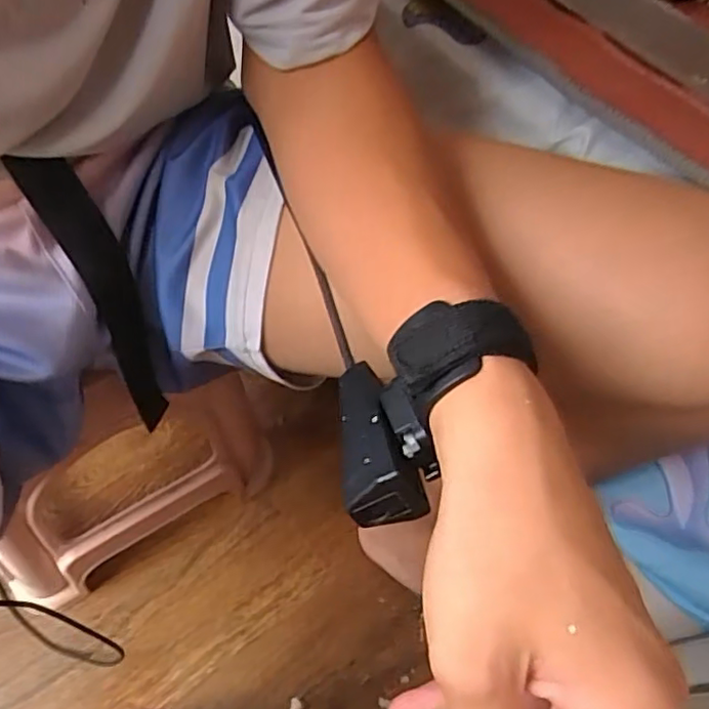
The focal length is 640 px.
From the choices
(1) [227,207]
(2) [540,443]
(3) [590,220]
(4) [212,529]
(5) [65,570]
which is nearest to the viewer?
(2) [540,443]

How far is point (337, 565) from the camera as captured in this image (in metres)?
0.733

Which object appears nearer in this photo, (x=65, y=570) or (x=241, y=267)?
(x=241, y=267)

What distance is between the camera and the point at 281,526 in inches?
29.64

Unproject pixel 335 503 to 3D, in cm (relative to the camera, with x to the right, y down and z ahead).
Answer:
(-2.5, 18.6, 77.7)

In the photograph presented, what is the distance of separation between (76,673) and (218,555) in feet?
0.641

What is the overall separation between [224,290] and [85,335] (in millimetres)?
91

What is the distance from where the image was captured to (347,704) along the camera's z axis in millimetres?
658

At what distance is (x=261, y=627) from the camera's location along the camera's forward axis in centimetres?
69.0

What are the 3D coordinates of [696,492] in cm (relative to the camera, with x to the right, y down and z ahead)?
(23.8, 9.8, 46.2)

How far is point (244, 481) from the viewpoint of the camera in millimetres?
742

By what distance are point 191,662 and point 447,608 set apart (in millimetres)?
571

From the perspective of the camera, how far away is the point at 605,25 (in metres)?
0.444

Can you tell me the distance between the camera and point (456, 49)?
1.478 ft

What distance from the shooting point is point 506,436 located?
20.9 centimetres

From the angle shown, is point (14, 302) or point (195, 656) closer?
point (14, 302)

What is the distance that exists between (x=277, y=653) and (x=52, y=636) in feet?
0.815

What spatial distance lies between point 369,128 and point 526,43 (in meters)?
0.210

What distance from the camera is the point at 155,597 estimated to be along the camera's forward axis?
69.0cm

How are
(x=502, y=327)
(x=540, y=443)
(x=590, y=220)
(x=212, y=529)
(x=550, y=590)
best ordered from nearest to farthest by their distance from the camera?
(x=550, y=590) → (x=540, y=443) → (x=502, y=327) → (x=590, y=220) → (x=212, y=529)

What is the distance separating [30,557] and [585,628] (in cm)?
58.7

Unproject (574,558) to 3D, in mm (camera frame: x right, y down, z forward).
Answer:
(66, 62, 195)

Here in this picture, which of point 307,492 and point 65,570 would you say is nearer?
point 65,570
